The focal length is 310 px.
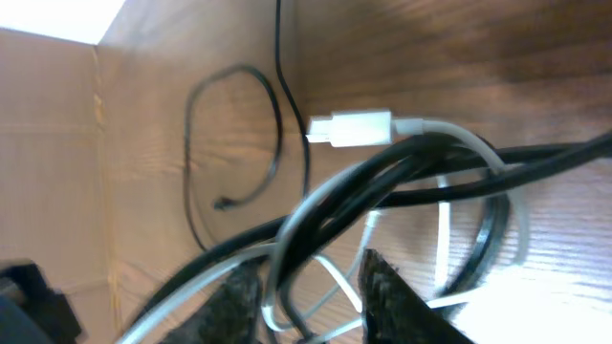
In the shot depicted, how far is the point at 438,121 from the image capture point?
0.603 feet

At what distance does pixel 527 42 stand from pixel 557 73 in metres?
0.022

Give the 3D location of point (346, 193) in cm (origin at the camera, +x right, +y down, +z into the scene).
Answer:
(1.4, 0.7, 10.1)

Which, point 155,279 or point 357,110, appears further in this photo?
point 155,279

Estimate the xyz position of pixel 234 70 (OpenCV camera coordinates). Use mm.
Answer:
(-76, -111, 342)

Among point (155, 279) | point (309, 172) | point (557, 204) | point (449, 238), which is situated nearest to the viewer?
point (557, 204)

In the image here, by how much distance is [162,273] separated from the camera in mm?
542

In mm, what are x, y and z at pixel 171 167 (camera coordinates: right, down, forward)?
(-204, -5, 481)

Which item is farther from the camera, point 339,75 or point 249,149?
point 249,149

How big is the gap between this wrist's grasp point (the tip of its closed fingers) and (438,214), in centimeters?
13.1

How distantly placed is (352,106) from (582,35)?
131 millimetres

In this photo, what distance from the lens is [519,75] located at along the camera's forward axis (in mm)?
159

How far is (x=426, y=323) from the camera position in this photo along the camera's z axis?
0.060 meters

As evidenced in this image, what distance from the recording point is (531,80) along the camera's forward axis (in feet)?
0.513

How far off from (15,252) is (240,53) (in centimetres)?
70.9

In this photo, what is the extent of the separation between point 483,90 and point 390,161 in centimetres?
10.7

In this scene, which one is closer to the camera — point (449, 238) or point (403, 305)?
point (403, 305)

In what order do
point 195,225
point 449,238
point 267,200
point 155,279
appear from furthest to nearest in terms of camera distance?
point 155,279 → point 195,225 → point 267,200 → point 449,238

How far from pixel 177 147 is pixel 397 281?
1.463 feet

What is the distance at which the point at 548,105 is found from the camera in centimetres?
15.2

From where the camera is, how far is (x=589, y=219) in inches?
5.69

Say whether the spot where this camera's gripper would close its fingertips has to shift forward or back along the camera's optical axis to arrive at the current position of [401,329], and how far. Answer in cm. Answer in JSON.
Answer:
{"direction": "back", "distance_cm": 3.6}

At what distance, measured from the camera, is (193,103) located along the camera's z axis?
41.6cm

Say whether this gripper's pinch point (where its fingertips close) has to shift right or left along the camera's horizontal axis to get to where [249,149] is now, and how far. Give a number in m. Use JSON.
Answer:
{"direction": "left", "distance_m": 0.058}

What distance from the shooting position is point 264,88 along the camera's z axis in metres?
0.308

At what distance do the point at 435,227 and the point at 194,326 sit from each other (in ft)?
0.564

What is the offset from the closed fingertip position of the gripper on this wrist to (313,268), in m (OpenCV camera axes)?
(0.009, 0.053, 0.181)
